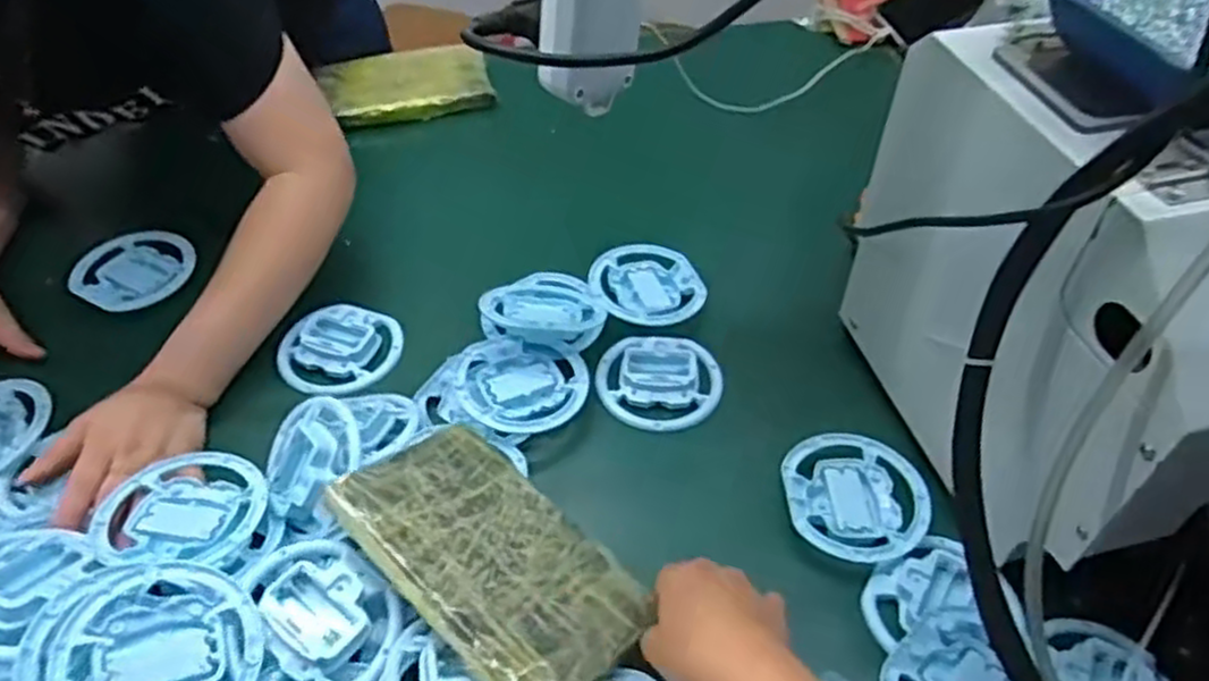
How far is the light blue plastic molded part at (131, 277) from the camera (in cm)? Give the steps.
Edges: (71, 294), (193, 245)
True span ~ 12.3 cm
Apparent span = sqrt((193 - 71)**2 + (294 - 245)**2) = 131 px
Focal length ~ 810 px
Distance = focal length * true span / apparent span = 810 * 12.3 / 131 = 76.1 cm
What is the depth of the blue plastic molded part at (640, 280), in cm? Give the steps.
Edges: (588, 283), (704, 283)
True span ~ 10.7 cm
Apparent span = 704 - 588 = 116 px
Distance = focal length * true span / apparent span = 810 * 10.7 / 116 = 74.7 cm
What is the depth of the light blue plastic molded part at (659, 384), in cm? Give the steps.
Edges: (594, 384), (723, 384)
True span ~ 10.9 cm
Apparent span = 723 - 594 = 129 px
Distance = focal length * true span / apparent span = 810 * 10.9 / 129 = 68.4 cm
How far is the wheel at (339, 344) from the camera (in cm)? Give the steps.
Edges: (277, 350), (402, 350)
True span ~ 10.9 cm
Apparent span = 402 - 277 = 125 px
Distance = focal length * true span / apparent span = 810 * 10.9 / 125 = 70.6 cm
